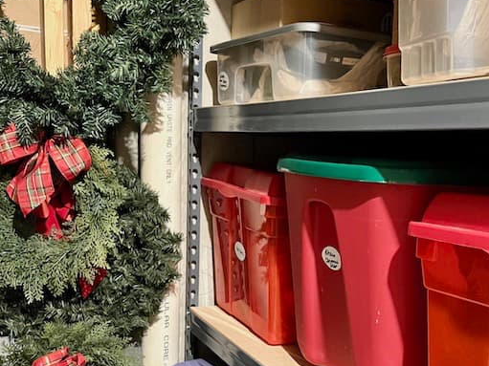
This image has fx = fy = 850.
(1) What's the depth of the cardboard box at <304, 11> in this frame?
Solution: 176.0 cm
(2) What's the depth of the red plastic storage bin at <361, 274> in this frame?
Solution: 143.1 cm
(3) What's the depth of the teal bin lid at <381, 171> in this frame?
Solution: 135.1 cm
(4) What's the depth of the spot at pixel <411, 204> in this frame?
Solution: 136.2 cm
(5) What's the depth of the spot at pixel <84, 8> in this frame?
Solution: 180.9 cm
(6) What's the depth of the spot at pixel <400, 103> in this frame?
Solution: 125.9 cm
